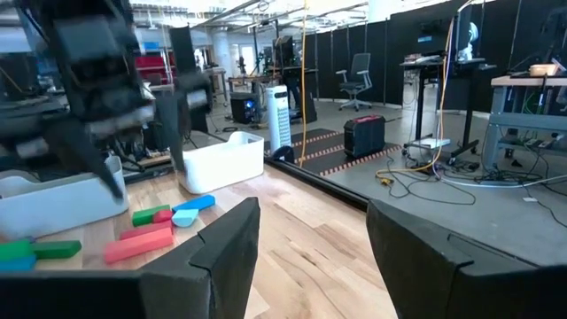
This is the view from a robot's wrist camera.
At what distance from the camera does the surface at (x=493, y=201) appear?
The surface at (x=493, y=201) sits about 225.5 centimetres away.
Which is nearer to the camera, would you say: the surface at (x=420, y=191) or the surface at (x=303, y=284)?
The surface at (x=303, y=284).
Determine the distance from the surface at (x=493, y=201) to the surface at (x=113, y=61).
Somewhere around 271.9 centimetres.
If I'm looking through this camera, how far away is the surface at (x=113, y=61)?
About 25.1 centimetres.
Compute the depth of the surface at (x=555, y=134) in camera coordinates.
Maybe 243.4 centimetres.
